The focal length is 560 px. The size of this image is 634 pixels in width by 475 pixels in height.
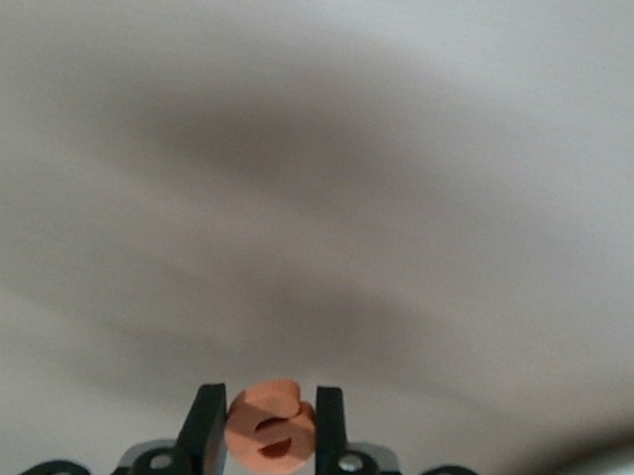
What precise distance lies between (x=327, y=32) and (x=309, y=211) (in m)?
0.06

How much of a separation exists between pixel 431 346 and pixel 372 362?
2.1 centimetres

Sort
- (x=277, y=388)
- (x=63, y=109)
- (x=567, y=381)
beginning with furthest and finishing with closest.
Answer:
(x=567, y=381), (x=63, y=109), (x=277, y=388)

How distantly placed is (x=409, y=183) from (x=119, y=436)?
143 mm

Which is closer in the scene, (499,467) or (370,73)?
(370,73)

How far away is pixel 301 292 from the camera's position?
0.19 metres

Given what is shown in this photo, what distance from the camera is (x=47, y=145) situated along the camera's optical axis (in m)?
0.18

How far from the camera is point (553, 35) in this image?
165mm

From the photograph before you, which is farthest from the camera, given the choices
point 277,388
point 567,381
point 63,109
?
point 567,381

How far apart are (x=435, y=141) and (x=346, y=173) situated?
0.097 feet

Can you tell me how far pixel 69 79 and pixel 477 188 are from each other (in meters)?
0.13

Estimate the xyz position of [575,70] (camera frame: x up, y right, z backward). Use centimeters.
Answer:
(5.0, 7.8, -16.8)

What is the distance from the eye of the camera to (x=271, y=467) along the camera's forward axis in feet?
0.51

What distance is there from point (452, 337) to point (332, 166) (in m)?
0.07

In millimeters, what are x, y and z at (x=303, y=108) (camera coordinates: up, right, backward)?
(40, -4, -173)

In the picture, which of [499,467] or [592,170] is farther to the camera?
[499,467]

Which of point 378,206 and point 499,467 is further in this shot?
point 499,467

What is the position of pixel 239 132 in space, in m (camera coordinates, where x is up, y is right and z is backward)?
(0.033, -0.025, -0.176)

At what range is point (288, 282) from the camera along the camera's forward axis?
19.2 cm

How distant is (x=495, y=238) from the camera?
185 millimetres

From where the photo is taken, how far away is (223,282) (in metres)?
0.19

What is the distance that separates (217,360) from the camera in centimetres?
20.2

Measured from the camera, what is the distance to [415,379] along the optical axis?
20.2 centimetres
